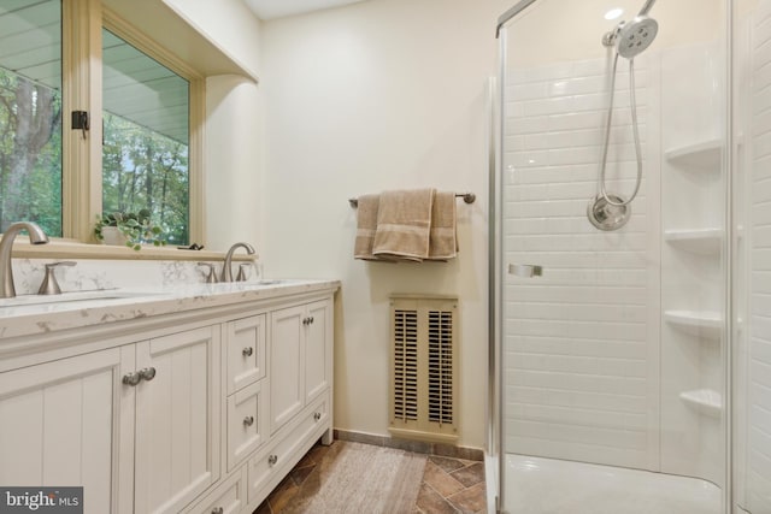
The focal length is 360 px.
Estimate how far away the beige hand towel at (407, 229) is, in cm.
174.2
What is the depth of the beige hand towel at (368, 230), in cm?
184.1
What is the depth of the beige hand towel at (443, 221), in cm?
175.4
